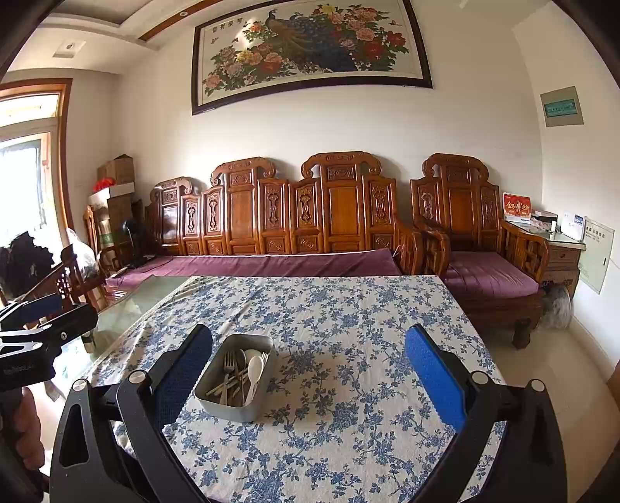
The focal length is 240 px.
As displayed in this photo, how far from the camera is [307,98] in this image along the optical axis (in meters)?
1.362

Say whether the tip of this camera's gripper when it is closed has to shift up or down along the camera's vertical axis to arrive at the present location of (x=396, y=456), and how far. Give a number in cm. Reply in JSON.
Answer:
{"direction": "down", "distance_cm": 27.6}

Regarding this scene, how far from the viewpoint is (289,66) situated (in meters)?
1.268

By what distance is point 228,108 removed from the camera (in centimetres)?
146.2

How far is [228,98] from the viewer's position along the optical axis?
1416 mm

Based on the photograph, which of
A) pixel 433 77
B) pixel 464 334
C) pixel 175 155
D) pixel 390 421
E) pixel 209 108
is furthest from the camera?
pixel 175 155

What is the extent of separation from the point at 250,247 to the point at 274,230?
8.37 inches

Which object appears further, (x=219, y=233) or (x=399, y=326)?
(x=219, y=233)

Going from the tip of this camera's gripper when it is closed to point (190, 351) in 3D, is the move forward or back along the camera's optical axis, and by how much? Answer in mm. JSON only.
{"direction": "back", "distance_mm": 40}

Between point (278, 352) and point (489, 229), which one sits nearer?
point (278, 352)

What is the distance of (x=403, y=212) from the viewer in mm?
1493

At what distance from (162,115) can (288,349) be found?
7.224 feet

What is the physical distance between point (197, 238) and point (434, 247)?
1.639 meters

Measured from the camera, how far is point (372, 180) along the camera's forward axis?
4.697 ft

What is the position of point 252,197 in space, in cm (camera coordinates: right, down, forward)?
(-39.0, -44.4, 160.1)

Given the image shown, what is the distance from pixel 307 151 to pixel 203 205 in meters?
0.887

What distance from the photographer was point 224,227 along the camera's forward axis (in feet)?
5.481

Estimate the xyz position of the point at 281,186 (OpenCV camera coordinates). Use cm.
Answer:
(-18.3, -50.4, 155.4)

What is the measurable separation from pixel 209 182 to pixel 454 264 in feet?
5.850

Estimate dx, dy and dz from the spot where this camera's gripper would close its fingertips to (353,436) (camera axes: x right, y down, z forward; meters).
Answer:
(0.075, 0.261, 0.191)

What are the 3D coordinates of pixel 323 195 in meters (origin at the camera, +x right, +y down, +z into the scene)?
(0.098, -0.424, 1.510)

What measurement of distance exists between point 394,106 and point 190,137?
1.565m

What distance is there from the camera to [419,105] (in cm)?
123.4

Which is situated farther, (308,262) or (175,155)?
(175,155)

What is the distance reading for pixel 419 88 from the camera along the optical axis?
1186 millimetres

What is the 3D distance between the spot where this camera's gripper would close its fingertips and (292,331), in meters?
0.525

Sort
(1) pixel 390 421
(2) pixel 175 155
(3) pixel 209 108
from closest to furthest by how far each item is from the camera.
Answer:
(1) pixel 390 421 < (3) pixel 209 108 < (2) pixel 175 155
